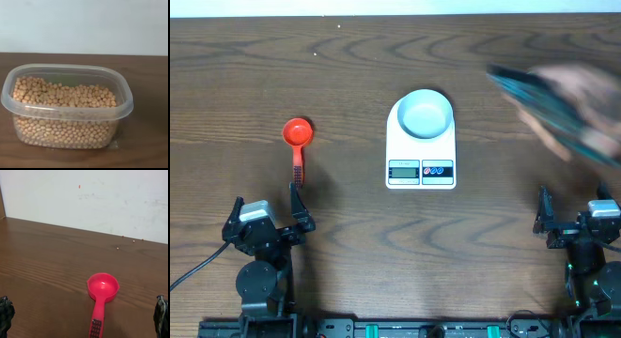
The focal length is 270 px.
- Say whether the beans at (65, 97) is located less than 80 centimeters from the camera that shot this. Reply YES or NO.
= YES
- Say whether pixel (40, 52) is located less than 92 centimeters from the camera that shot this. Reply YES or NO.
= YES
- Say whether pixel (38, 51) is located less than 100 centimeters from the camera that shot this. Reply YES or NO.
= YES
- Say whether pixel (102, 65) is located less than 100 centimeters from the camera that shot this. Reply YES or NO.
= YES
